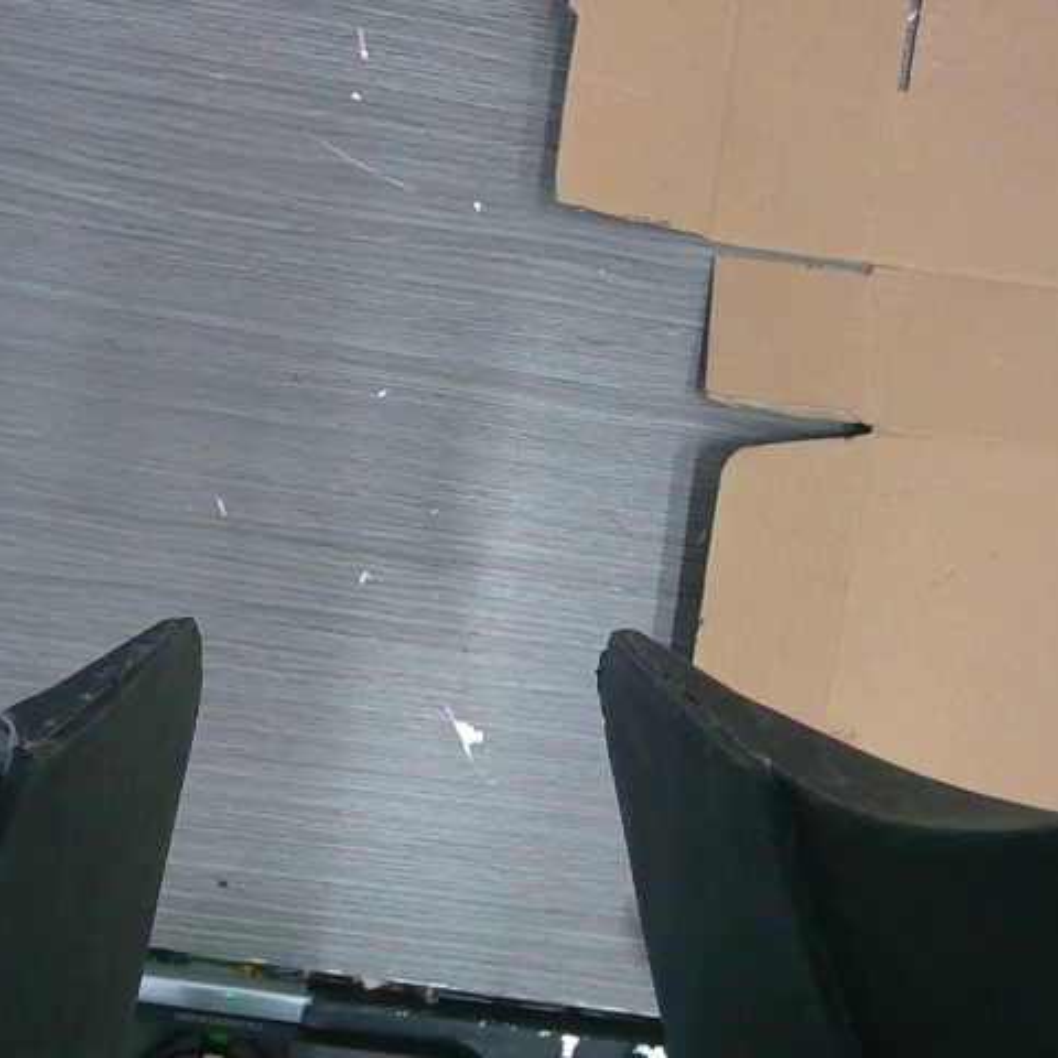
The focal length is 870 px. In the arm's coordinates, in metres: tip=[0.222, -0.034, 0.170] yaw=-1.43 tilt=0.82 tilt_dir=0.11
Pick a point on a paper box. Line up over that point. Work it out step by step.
Paper box: pixel (889, 397)
Where the gripper would land: (380, 551)
Offset right in the picture ~ 0.184 m
Offset up in the picture ~ 0.058 m
Picture right, in the arm's axes = (cos(yaw), sin(yaw)) = (cos(-1.43), sin(-1.43)) = (0.140, -0.990)
Picture up, in the arm's axes = (-sin(yaw), cos(yaw)) = (0.990, 0.140)
Move = offset right * picture right + offset up * picture up = 0.184 * (0.140, -0.990) + 0.058 * (0.990, 0.140) = (0.083, -0.174) m
New position = tip + move = (0.222, -0.034) + (0.083, -0.174) = (0.305, -0.208) m
Distance to move = sqrt(0.083**2 + (-0.174)**2) = 0.193 m
Already lined up (within 0.02 m)? 0.193 >= 0.02, so no
